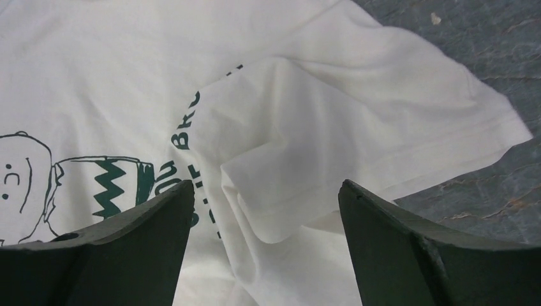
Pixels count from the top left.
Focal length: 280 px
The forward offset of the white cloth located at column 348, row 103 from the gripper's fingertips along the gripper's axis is 89 mm.
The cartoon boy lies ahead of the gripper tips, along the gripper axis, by 40 mm.
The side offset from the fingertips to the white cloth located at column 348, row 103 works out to 65 mm to the right.
